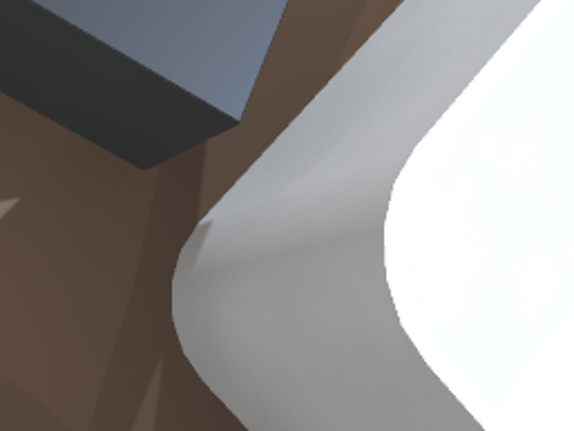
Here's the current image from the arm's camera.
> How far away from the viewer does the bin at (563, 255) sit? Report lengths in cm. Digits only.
30.4
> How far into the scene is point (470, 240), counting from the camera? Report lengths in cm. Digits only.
29.1
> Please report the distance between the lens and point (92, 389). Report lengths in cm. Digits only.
24.0
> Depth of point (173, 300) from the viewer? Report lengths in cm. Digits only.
25.2
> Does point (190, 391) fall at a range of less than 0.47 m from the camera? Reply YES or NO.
YES
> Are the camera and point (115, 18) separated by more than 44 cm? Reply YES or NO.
NO
